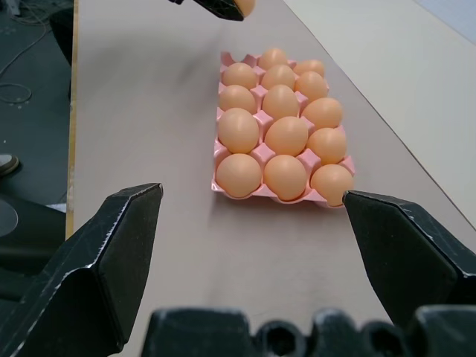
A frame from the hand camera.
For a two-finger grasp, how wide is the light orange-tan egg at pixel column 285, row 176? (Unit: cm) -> 4.0 centimetres.
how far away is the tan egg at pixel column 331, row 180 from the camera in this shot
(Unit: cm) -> 26.0 centimetres.
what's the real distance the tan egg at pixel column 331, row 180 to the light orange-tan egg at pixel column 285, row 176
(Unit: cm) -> 4.2 centimetres.
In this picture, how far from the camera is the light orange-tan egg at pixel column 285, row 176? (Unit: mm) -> 254 millimetres.
